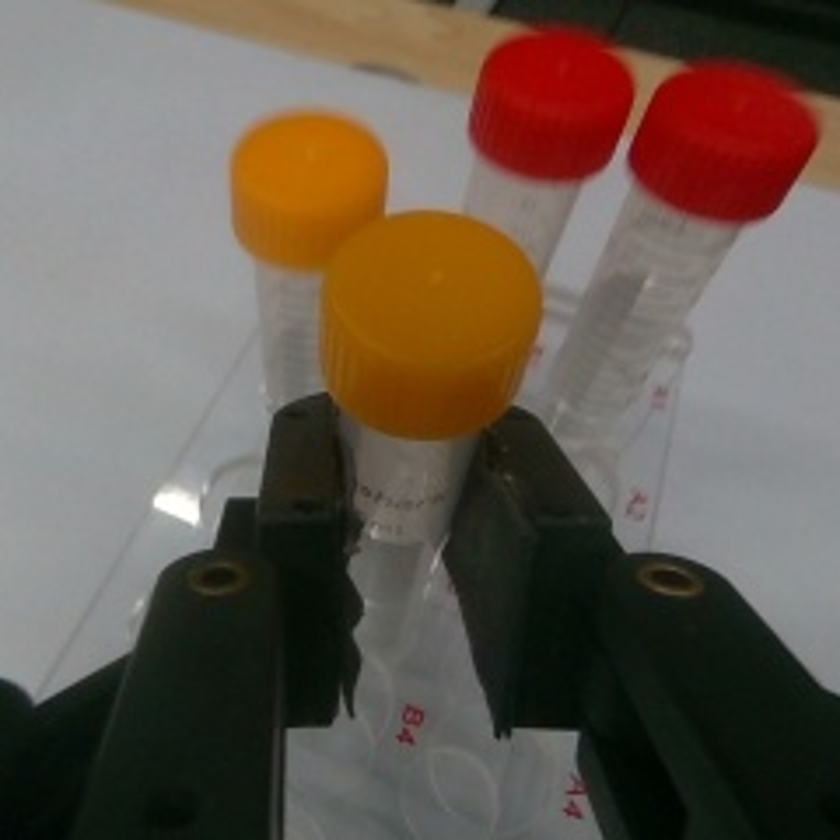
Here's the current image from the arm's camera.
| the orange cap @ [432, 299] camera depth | 57 mm |
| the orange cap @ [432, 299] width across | 16 mm |
